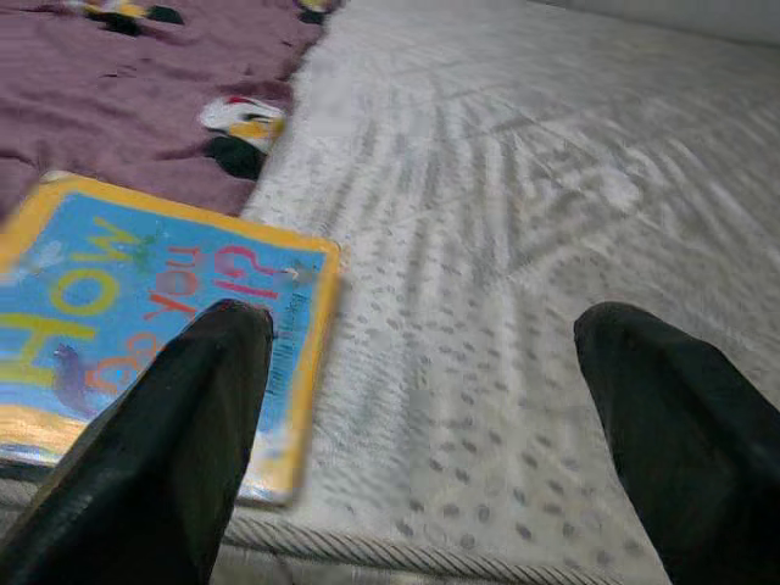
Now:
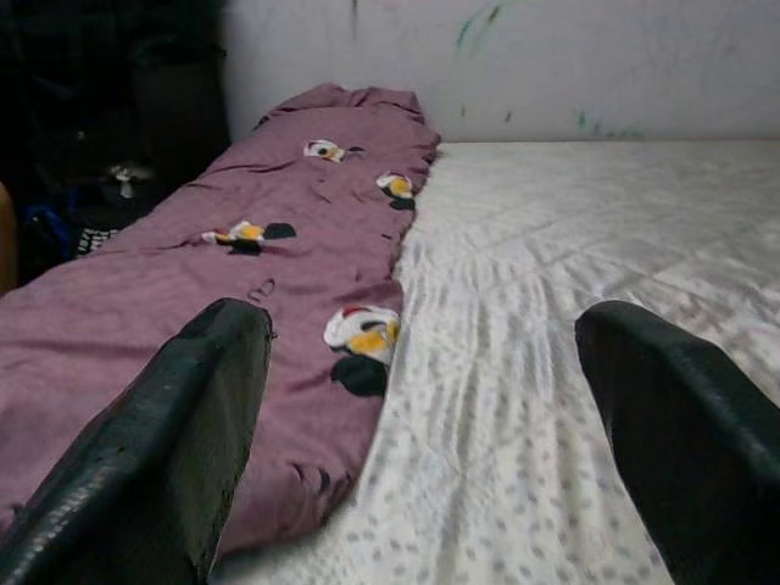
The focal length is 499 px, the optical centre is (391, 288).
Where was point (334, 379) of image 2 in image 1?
[206, 155]
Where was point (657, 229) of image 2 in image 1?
[556, 86]
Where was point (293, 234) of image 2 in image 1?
[179, 22]
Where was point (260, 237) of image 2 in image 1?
[139, 16]
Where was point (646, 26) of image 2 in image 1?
out of view
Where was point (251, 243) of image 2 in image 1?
[128, 20]
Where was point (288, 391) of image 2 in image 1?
[154, 158]
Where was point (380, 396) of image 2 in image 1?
[253, 179]
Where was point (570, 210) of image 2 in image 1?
[482, 56]
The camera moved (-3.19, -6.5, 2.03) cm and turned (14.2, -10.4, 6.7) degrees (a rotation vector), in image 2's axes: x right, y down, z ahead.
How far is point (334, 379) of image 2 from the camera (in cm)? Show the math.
In image 1: (206, 155)
Lens distortion: small
Corrected for the turn = (206, 155) rotated by (-14.2, 10.4, -6.7) degrees = (301, 301)
Parallax in y = 301 - 379 = -78 px
Pixels from centre = 301 - 288 = 13 px
Depth = (focal length × move down - pixels from centre × move ahead) / parallax = (499 × (-6.5) - 13 × 2.03) / (-78) = (-3243.5 - 26.39) / (-78) = -3269.89 / (-78) = 41.9 cm
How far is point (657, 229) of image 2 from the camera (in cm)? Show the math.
In image 1: (556, 86)
Lens distortion: small
Corrected for the turn = (556, 86) rotated by (-14.2, 10.4, -6.7) degrees = (629, 187)
Parallax in y = 187 - 229 = -42 px
Pixels from centre = 187 - 288 = -101 px
Depth = (focal length × move down - pixels from centre × move ahead) / parallax = (499 × (-6.5) - (-101) × 2.03) / (-42) = (-3243.5 - (-205.03)) / (-42) = -3038.47 / (-42) = 72.3 cm
